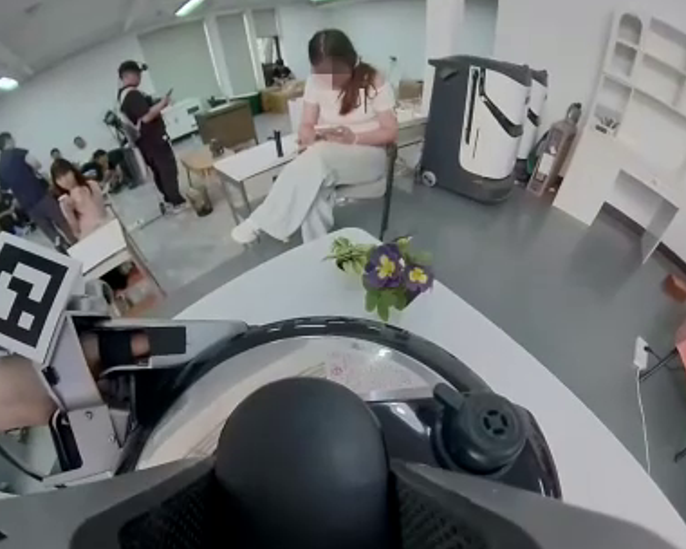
Q: What's the z-distance of the surface at x=464, y=313 from the camera? Round it. Write numbers in words.
A: Forty-five centimetres.
Q: What's the z-distance of the surface at x=259, y=83 from the camera? Round it. Write numbers in words.
A: Five hundred eighty-three centimetres.
Q: What's the z-distance of the surface at x=188, y=103 from the camera? Round it. Write numbers in words.
A: Four hundred fifty-five centimetres.
